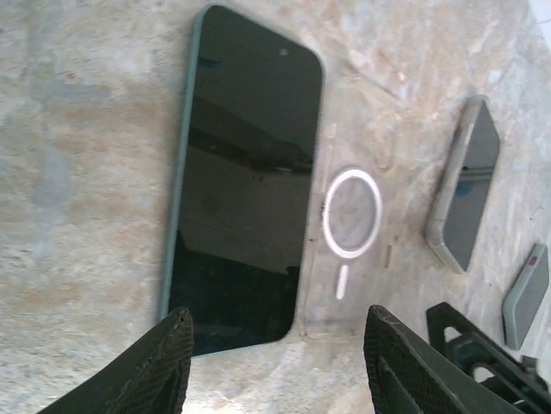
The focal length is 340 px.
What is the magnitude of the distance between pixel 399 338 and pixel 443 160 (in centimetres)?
24.8

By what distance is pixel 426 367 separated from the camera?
0.061 meters

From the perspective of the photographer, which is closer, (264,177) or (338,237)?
(264,177)

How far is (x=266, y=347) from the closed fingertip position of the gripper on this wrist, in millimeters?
88

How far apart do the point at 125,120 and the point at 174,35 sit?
41 mm

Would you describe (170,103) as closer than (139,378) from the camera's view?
No

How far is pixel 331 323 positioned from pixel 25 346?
153 millimetres

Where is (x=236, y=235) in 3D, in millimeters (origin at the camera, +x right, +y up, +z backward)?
(-17, -11, -148)

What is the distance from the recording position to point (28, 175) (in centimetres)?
10.9

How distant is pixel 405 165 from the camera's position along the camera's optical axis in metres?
0.245

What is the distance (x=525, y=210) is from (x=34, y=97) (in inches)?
20.01

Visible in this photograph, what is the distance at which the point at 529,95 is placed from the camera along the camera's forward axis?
407mm

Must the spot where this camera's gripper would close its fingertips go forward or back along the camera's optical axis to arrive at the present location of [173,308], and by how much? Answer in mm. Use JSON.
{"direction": "forward", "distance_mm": 39}

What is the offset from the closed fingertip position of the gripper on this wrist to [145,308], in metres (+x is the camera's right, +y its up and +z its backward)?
(-0.053, -0.007, -0.039)

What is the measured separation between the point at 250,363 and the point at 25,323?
0.327 ft

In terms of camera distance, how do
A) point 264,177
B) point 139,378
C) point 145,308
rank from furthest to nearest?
point 264,177
point 145,308
point 139,378

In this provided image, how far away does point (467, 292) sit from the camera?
0.327m

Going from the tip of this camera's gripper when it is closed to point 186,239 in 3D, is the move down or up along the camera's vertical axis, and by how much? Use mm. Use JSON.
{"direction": "up", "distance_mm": 21}

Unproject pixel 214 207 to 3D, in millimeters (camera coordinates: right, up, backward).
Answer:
(-25, 1, -141)

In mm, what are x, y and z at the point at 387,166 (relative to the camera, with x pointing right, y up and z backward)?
(78, 29, -231)

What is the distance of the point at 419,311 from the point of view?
272 millimetres

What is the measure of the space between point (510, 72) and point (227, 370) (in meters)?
0.411

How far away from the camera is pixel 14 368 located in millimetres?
110

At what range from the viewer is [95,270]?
123mm

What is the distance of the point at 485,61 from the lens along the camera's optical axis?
0.321m

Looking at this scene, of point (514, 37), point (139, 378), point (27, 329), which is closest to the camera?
point (139, 378)
